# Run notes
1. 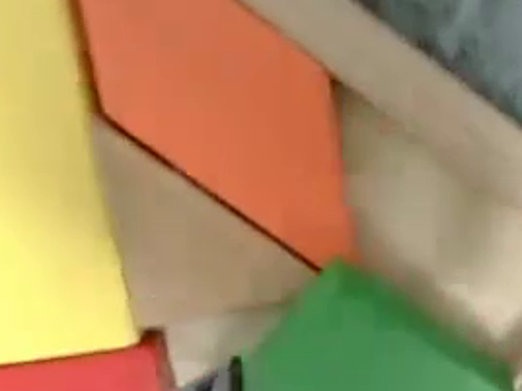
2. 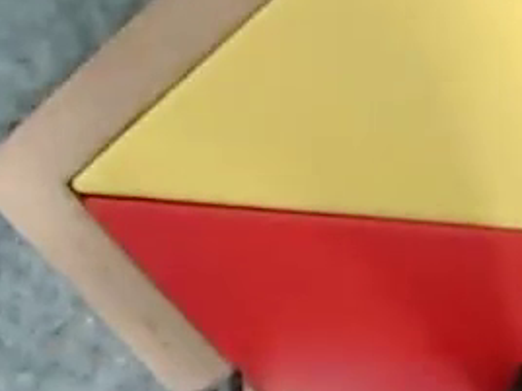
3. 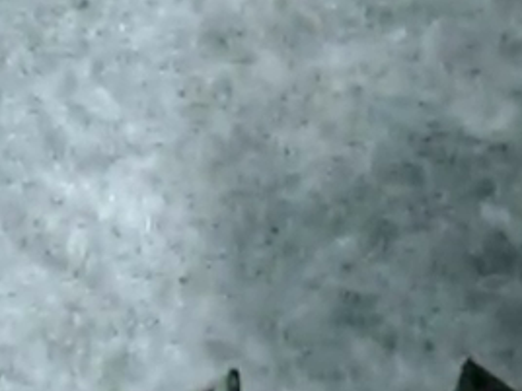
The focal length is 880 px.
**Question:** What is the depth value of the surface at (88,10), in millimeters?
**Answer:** 139 mm

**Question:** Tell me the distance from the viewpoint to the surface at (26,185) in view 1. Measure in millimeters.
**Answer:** 139 mm

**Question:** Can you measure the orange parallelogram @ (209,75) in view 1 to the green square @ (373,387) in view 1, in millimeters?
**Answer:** 55 mm

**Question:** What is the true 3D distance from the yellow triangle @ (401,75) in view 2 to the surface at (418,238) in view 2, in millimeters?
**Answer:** 22 mm

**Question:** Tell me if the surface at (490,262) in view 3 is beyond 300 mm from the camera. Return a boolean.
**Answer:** False

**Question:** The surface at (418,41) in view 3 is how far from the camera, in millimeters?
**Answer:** 132 mm

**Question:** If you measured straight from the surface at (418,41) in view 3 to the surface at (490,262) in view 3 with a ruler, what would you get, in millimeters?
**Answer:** 35 mm

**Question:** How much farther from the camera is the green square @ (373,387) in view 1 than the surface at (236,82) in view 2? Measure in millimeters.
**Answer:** 22 mm

